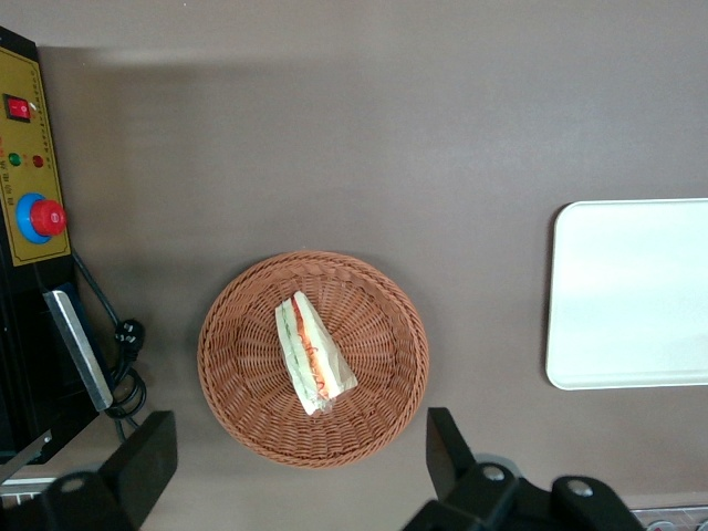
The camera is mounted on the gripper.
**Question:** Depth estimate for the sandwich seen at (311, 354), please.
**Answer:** 50 centimeters

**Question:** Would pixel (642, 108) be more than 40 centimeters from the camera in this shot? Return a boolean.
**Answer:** true

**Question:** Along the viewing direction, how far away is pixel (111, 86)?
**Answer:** 53 centimeters

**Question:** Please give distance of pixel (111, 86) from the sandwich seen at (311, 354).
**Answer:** 41 centimeters

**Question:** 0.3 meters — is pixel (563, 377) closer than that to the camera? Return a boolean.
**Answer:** false

